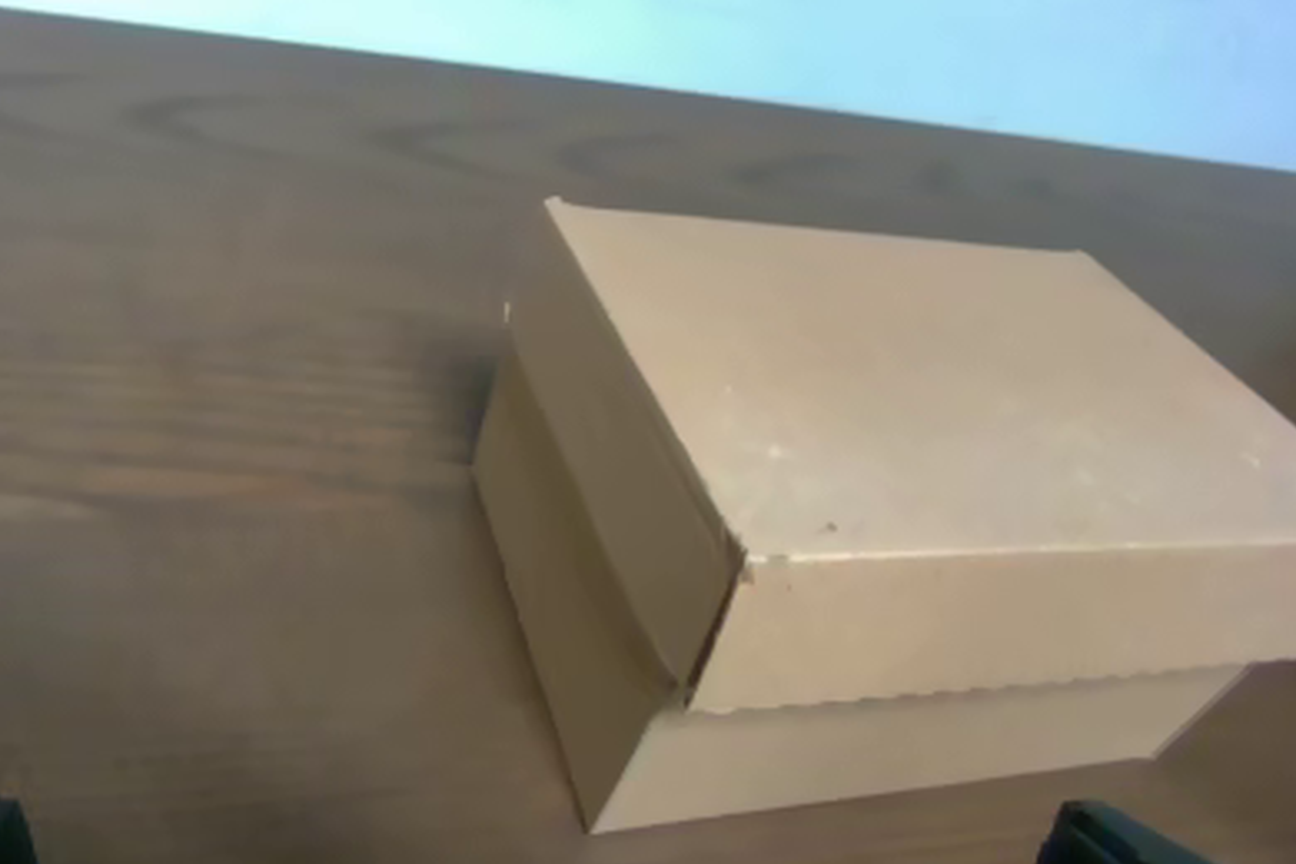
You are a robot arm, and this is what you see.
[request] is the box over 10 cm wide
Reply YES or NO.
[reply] YES
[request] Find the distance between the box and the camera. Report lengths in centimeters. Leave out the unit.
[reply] 21.6
